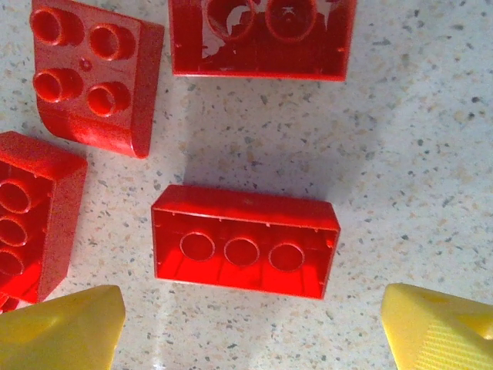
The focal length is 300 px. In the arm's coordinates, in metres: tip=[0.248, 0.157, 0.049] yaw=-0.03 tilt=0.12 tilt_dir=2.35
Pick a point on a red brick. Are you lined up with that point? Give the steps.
Red brick: pixel (245, 240)
Going straight down, the gripper lands at: (256, 259)
Gap right in the picture ≈ -0.004 m
Gap up in the picture ≈ 0.007 m
Picture right, in the arm's axes = (cos(yaw), sin(yaw)) = (cos(-0.03), sin(-0.03)) = (1.000, -0.030)
Picture up, in the arm's axes = (-sin(yaw), cos(yaw)) = (0.030, 1.000)
Move = gap right · picture right + gap up · picture up = -0.004 · (1.000, -0.030) + 0.007 · (0.030, 1.000) = (-0.004, 0.007) m
Target = tip + move = (0.248, 0.157) + (-0.004, 0.007) = (0.244, 0.164) m
Length of the move = √((-0.004)² + 0.007²) = 0.008 m
Lined up (within 0.02 m)? 0.008 < 0.02, so yes
